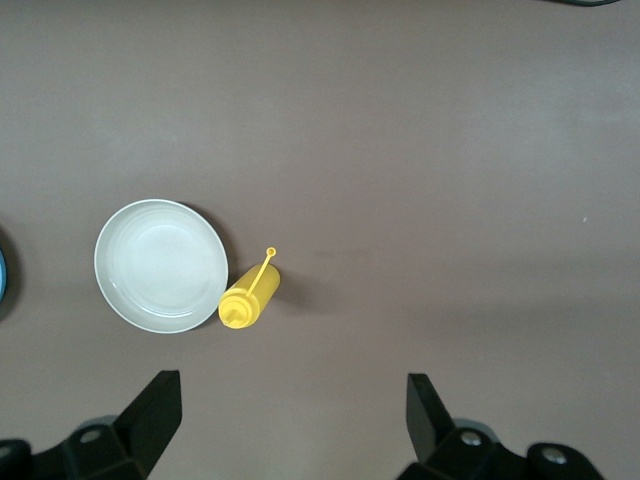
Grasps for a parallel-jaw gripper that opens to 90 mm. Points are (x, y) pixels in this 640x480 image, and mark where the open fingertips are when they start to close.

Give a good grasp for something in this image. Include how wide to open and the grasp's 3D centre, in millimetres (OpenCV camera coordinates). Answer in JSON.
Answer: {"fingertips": [[216, 292], [264, 322]], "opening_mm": 63, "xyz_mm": [-91, 72, 426]}

